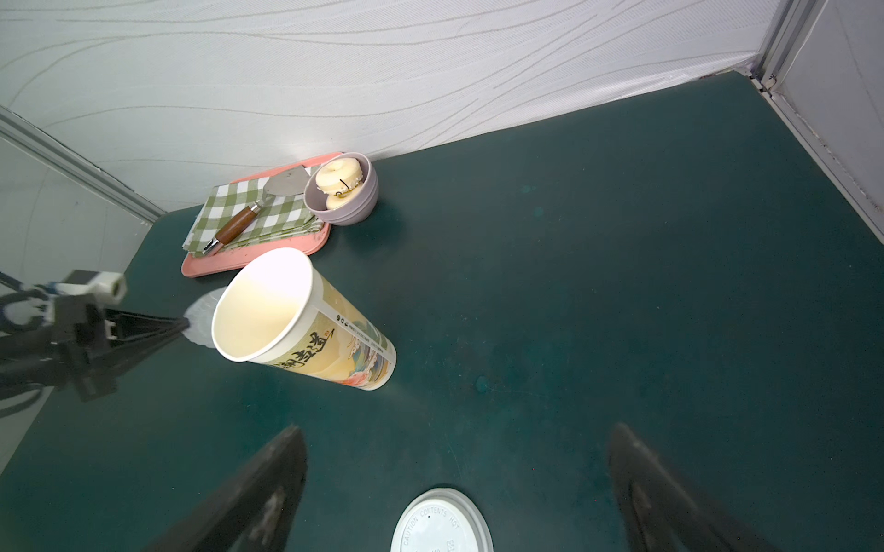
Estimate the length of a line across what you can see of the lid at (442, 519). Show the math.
Real span ~ 7.6 cm
Opposite edges: (399, 519), (483, 519)
Apparent span = 483 - 399 = 84 px
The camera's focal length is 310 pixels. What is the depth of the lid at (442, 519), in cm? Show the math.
Depth = focal length * real span / apparent span = 310 * 7.6 / 84 = 28.0 cm
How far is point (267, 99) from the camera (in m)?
0.524
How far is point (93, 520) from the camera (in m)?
0.386
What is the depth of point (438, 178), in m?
0.518
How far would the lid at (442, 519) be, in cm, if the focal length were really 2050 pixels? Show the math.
Depth = focal length * real span / apparent span = 2050 * 7.6 / 84 = 185.5 cm
